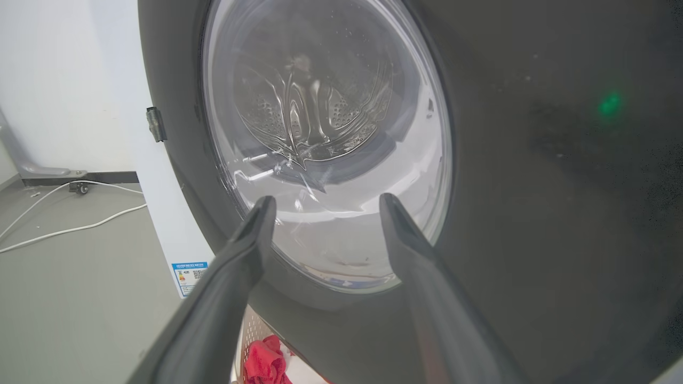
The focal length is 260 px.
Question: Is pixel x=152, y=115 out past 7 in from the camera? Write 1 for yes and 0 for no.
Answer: 1

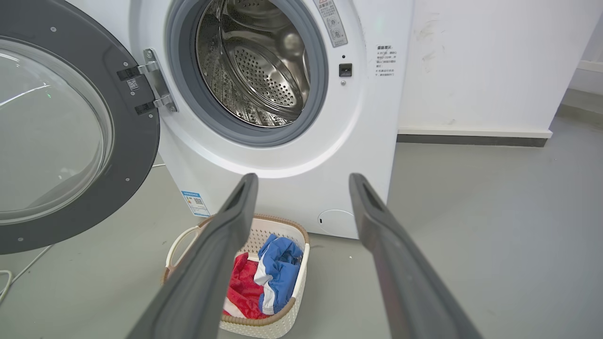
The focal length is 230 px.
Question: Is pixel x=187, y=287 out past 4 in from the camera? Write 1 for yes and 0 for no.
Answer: 0

